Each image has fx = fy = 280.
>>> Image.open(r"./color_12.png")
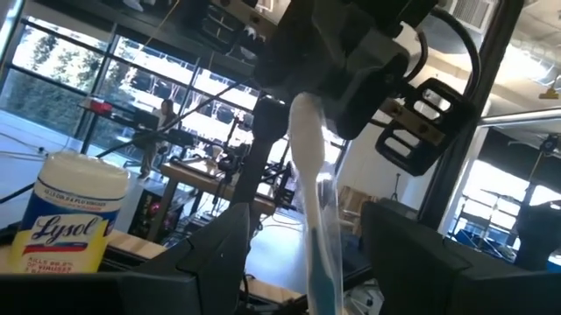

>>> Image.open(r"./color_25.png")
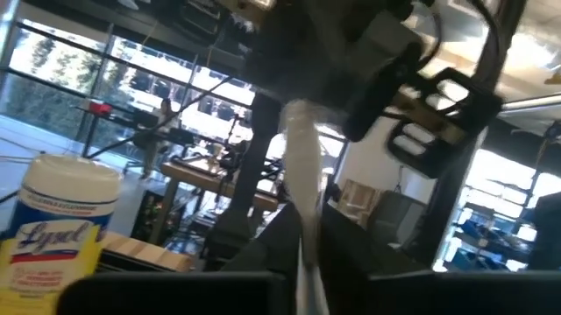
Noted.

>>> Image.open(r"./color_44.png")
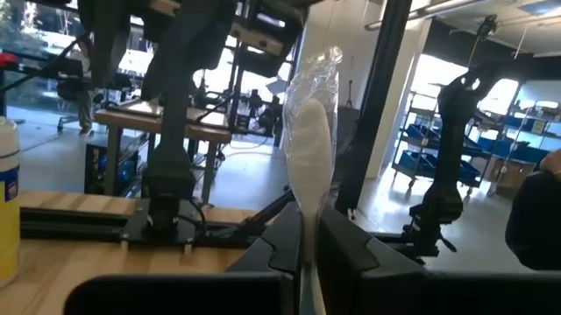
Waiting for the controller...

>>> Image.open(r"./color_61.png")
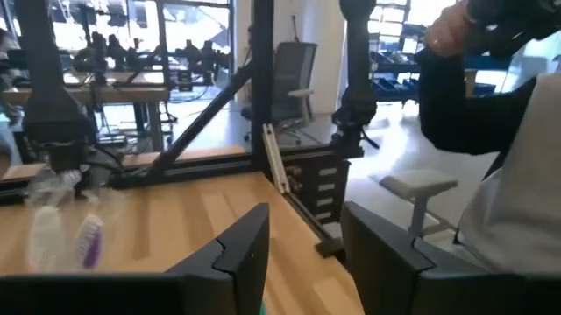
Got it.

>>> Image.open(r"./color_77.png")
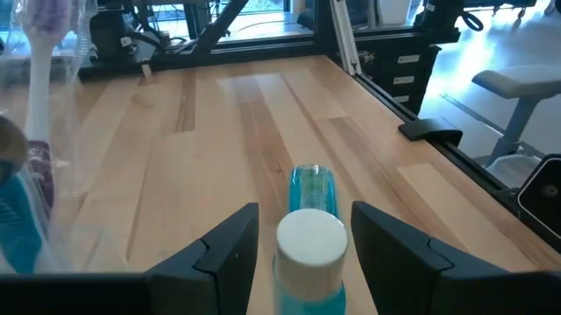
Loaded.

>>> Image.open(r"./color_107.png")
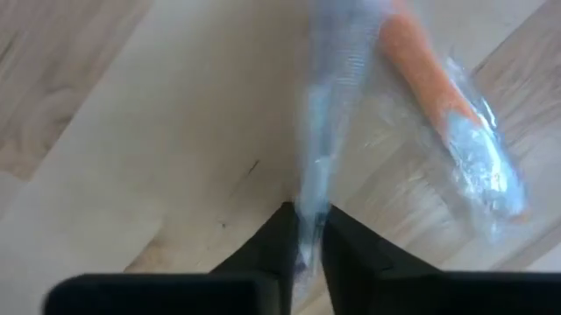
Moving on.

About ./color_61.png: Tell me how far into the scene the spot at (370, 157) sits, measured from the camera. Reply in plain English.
Close to 3.01 metres.

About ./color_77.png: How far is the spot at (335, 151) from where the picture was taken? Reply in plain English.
0.28 metres, roughly.

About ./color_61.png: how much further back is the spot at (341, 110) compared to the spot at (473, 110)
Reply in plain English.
0.11 metres, approximately.

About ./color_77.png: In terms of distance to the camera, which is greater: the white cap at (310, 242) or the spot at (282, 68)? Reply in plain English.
It would be the spot at (282, 68).

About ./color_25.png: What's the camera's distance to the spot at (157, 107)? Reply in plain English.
Approximately 4.34 metres.

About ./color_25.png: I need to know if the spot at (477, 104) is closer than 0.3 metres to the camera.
yes

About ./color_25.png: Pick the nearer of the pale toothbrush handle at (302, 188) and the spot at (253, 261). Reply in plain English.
The spot at (253, 261) is closer to the camera.

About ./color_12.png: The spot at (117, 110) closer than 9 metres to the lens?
yes

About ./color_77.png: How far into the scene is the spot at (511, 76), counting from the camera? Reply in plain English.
It's roughly 0.58 metres from the lens.

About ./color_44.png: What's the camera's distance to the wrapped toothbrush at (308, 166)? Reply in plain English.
Approximately 0.10 metres.

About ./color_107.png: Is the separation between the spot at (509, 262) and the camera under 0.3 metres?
yes

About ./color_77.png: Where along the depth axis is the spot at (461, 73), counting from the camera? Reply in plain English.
Estimated at 2.57 metres.

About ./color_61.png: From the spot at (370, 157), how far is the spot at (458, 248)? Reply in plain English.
approx 2.38 metres

